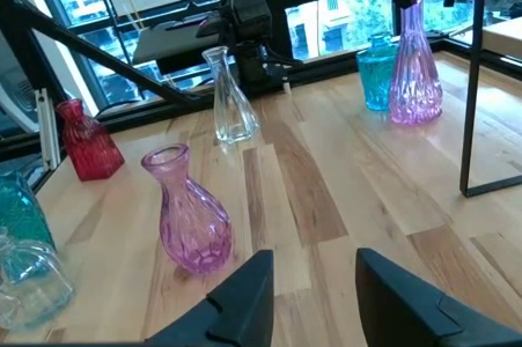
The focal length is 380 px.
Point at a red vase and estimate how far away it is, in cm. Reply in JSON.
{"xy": [92, 148], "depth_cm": 53.9}
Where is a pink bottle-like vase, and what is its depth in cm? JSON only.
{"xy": [195, 219], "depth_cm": 30.5}
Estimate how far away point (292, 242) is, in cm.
34.5
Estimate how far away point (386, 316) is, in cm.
8.0
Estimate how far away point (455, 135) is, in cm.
44.2
